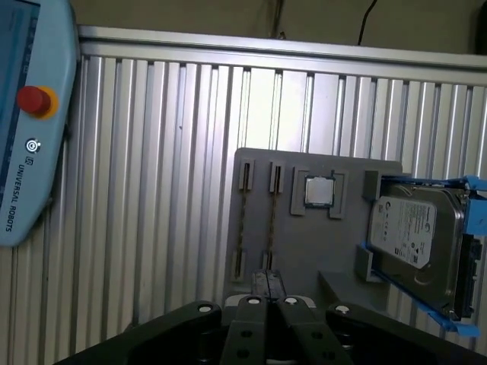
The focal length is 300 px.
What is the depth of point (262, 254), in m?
0.370
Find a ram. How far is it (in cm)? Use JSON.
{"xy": [272, 222], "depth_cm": 36.5}
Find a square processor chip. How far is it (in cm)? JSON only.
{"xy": [319, 192], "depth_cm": 35.6}
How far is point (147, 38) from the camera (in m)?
0.365
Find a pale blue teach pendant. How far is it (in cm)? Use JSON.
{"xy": [30, 129], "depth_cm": 33.5}
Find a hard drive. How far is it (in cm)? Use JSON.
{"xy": [415, 236], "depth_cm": 27.2}
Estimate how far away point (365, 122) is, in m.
0.369
